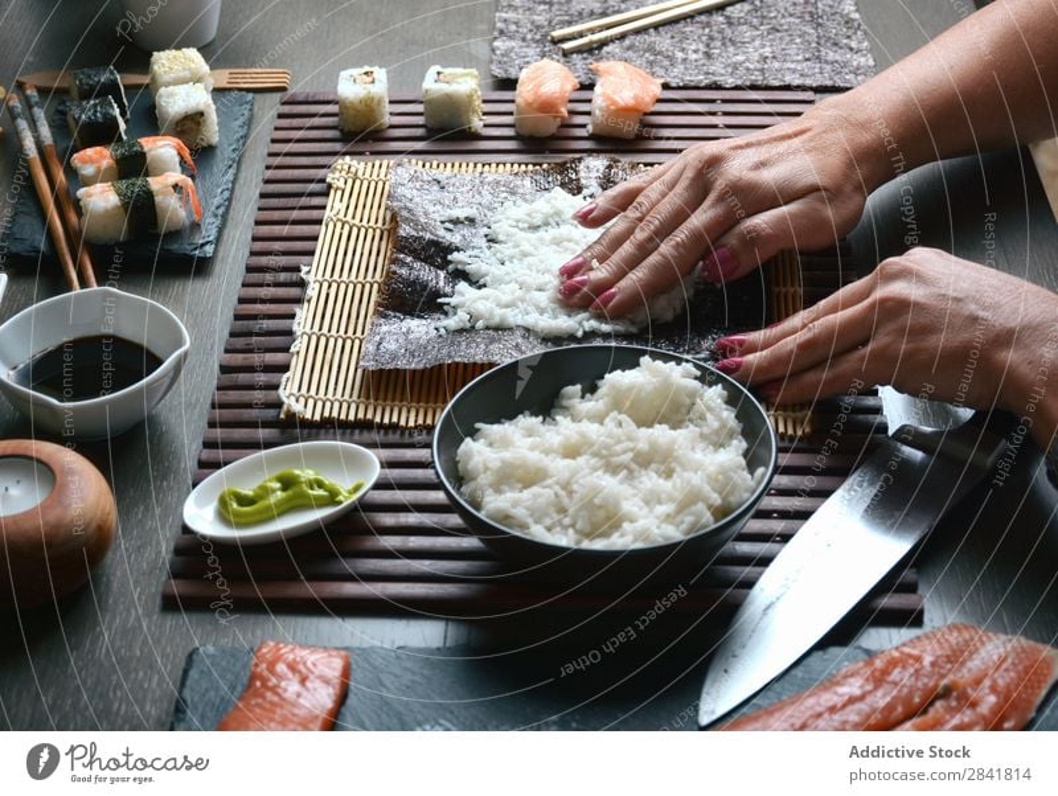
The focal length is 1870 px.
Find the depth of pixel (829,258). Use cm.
108.4 cm
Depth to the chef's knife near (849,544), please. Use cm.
90.0 cm
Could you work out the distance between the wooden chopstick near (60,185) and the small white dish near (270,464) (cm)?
27.7 cm
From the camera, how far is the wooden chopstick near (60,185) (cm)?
111.7 cm
